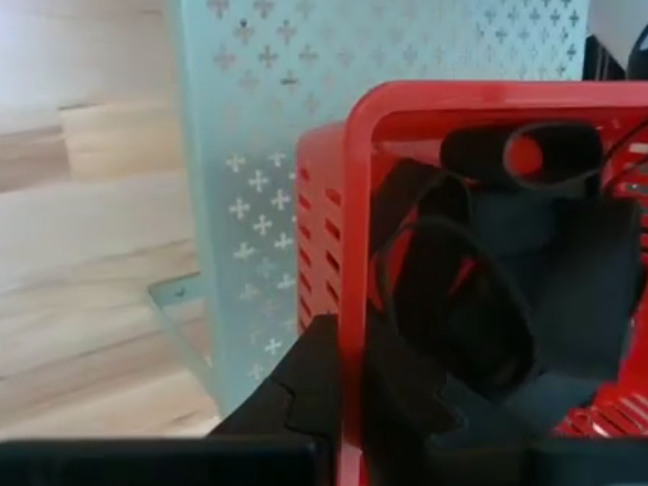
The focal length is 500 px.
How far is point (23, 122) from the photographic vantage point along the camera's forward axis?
0.791 feet

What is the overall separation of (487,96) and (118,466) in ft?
0.254

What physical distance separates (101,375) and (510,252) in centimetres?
25.3

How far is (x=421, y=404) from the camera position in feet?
0.218

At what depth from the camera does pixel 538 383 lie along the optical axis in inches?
5.23

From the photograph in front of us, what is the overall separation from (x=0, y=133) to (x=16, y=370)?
12.8cm

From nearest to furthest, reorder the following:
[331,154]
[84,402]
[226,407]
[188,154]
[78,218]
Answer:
[331,154], [188,154], [226,407], [78,218], [84,402]

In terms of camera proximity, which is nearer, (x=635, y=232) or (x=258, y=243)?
(x=635, y=232)

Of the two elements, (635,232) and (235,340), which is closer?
(635,232)

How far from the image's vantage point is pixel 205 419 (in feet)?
1.108

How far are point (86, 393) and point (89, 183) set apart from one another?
12.6cm

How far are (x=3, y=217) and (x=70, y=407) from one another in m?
0.118

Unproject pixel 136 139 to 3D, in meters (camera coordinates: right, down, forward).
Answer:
(-0.106, -0.059, 0.275)

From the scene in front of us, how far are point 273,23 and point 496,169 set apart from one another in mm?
88

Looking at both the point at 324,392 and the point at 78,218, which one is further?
the point at 78,218

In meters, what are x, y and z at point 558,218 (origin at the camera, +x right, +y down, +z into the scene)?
(0.066, -0.007, 0.141)

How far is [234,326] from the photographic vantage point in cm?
17.8

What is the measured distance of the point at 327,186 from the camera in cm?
10.2

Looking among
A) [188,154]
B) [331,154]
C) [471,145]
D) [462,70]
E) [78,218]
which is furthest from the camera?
[78,218]

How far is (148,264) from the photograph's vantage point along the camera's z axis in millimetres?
293

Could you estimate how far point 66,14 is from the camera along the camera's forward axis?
0.242 meters

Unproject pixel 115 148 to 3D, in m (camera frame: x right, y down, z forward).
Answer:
(-0.116, -0.052, 0.269)

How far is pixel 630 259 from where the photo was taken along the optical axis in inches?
5.62
